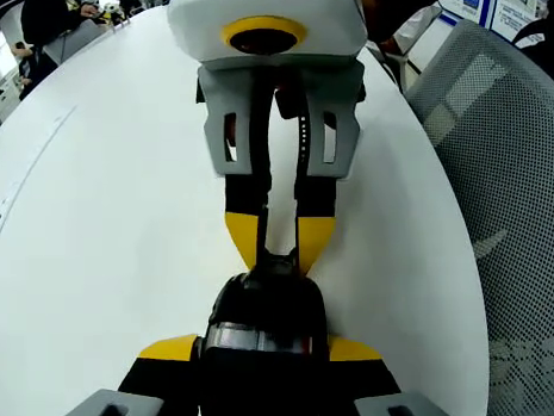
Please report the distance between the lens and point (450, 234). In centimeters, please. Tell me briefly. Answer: Along the camera's viewing axis, point (450, 234) is 18.3 centimeters out.
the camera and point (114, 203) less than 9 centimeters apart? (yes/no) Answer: no
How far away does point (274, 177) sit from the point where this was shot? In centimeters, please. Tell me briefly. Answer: In this image, the depth of point (274, 177) is roughly 22.2 centimeters.
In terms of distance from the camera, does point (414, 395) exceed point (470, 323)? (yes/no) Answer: no
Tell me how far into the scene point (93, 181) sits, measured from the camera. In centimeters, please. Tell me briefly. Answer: The z-distance from the camera to point (93, 181) is 23.0 centimeters.
